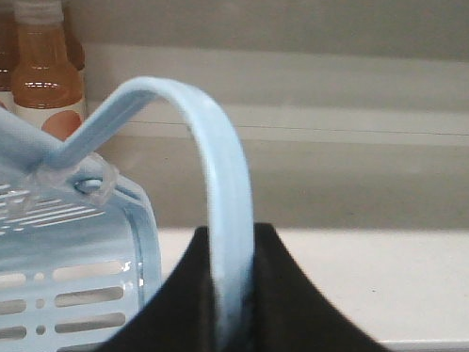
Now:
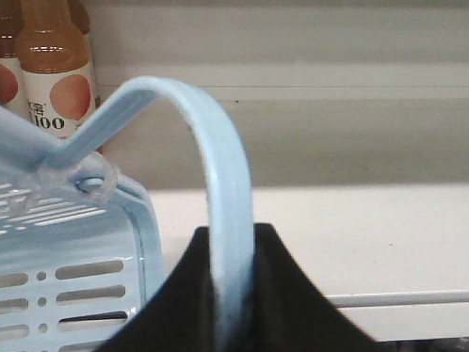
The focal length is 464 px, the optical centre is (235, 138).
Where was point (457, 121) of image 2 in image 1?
[441, 168]
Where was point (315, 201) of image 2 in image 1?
[300, 244]
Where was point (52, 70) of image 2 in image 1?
[45, 105]
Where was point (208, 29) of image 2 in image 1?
[201, 69]
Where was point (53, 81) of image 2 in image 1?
[45, 116]
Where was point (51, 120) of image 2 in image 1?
hidden
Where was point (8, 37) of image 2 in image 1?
[4, 71]
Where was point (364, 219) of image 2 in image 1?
[348, 264]
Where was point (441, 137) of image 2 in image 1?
[425, 183]
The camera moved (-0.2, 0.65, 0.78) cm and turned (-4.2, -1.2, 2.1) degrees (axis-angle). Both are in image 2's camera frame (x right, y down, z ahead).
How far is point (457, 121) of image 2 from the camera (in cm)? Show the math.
In image 1: (441, 168)
Lens distortion: small
With the camera's turn undone = (441, 168) rotated by (4.2, 1.2, -2.1) degrees = (453, 126)
Disparity in y = 126 - 121 = 5 px, too small to triangulate
Depth by eye ≈ 63.4 cm
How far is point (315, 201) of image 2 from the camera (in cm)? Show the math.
In image 1: (300, 244)
Lens distortion: small
With the camera's turn undone = (300, 244) rotated by (4.2, 1.2, -2.1) degrees = (312, 206)
Disparity in y = 206 - 201 = 5 px, too small to triangulate
Depth by eye ≈ 45.0 cm
